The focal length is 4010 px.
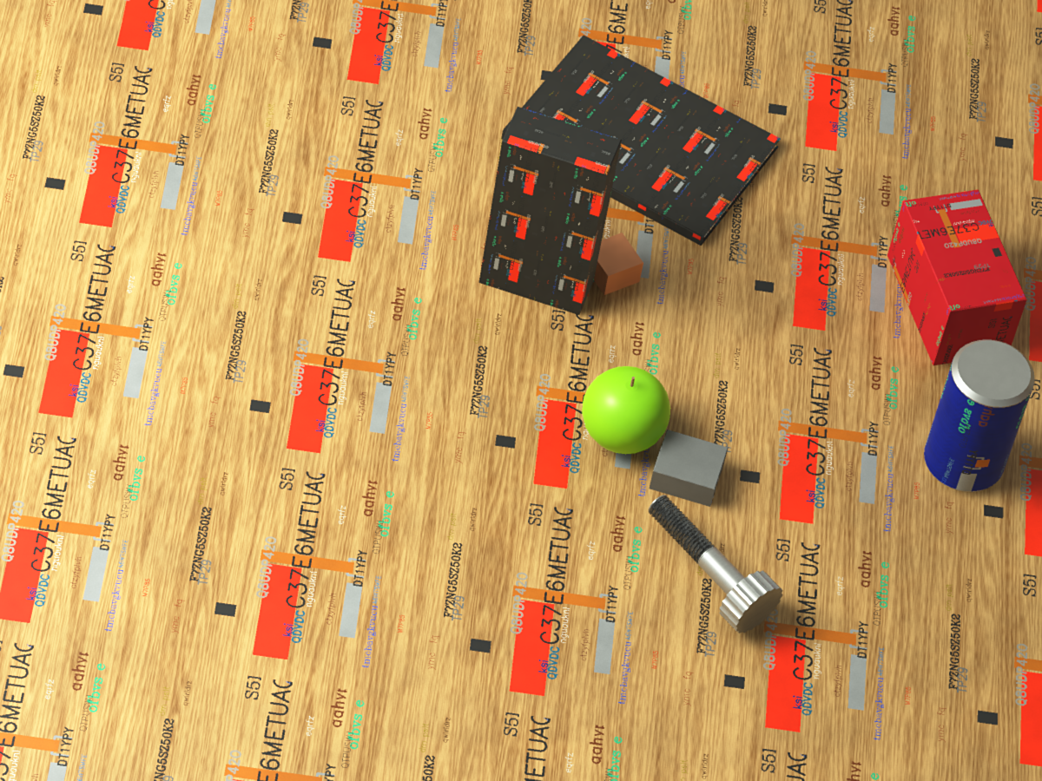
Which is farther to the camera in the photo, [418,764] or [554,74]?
[554,74]

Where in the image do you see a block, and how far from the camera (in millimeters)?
(688,468), 3163 millimeters

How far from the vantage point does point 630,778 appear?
3.012 m

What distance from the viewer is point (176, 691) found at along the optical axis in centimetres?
301.5

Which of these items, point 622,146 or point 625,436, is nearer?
point 625,436

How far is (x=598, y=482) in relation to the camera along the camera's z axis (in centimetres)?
317.5

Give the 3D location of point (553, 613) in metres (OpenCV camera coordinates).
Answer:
(0.025, 0.172, 3.095)

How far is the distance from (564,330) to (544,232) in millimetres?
96

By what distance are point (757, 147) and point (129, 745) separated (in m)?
0.794

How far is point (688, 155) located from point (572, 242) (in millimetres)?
212

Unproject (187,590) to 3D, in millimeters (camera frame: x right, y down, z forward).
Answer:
(-256, 153, 3070)

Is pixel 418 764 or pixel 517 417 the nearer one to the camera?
pixel 418 764

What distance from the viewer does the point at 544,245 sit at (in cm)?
322.1

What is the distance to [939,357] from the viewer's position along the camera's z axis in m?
3.276

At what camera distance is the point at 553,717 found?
303.8 cm

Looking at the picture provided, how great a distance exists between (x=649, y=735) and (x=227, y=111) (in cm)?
68.7

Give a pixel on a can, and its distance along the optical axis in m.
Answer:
[979,415], 3.127 m

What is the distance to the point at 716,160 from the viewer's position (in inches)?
133.00

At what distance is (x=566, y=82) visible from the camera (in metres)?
3.412
